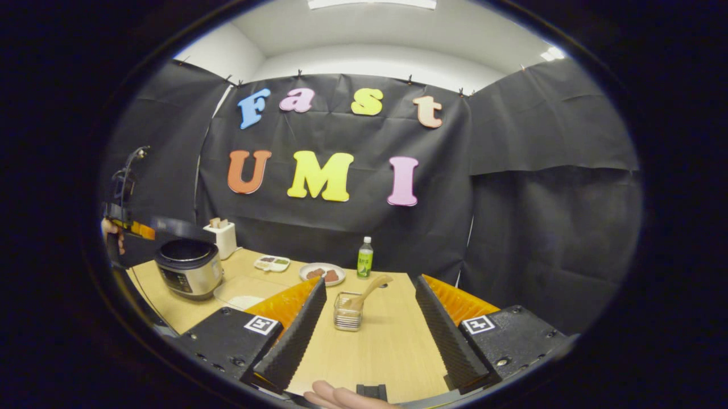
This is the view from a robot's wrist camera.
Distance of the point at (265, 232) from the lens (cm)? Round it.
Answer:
I'd say 96 cm.
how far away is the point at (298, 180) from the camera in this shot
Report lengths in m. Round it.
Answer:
The camera is 0.98 m from the point at (298, 180).
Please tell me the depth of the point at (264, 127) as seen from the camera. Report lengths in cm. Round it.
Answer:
93 cm or so.
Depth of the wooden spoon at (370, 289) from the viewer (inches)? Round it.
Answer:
I'd say 17 in.
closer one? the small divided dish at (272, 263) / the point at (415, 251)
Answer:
The nearer one is the small divided dish at (272, 263).
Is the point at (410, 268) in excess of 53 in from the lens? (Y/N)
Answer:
N
